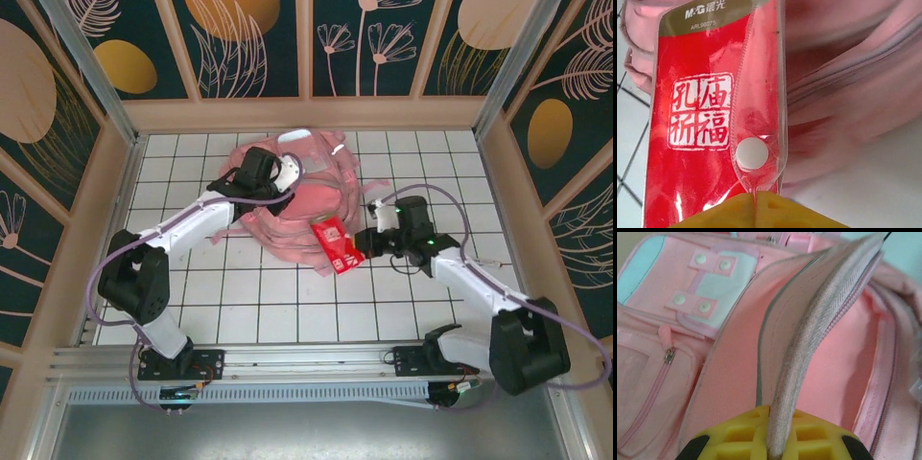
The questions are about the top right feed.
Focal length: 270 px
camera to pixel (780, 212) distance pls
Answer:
Roughly 3.0 in from the viewpoint.
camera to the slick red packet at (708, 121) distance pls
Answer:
Roughly 4.7 in from the viewpoint.
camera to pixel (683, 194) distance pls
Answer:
Roughly 4.6 in from the viewpoint.
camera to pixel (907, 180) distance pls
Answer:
Roughly 6.8 in from the viewpoint.
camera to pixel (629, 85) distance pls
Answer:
Roughly 14.1 in from the viewpoint.
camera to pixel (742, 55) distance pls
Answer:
Roughly 4.7 in from the viewpoint.
